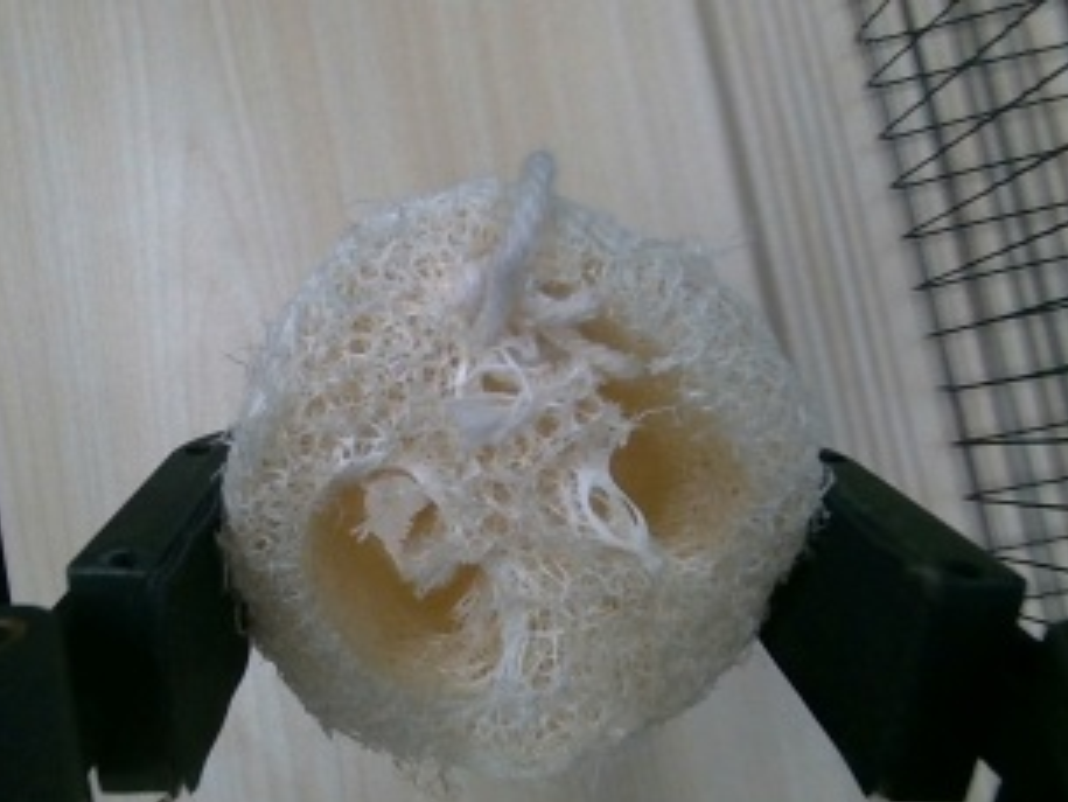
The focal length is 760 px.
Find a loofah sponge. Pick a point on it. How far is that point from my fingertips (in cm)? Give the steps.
Where the fingertips would meet: pixel (486, 464), depth: about 11.2 cm
Loofah sponge: pixel (526, 474), depth: about 6.7 cm
Ahead = object depth - fingertip depth = 6.7 - 11.2 = -4.5 cm
Right of the fingertips: about 0.0 cm
Down from the fingertips: about -0.2 cm
Straight-line distance = sqrt(ahead^2 + right^2 + down^2) = sqrt((-4.5)^2 + 0.0^2 + (-0.2)^2) = 4.5 cm
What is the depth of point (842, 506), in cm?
7.5
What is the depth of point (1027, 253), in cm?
18.9
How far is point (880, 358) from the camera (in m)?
0.19
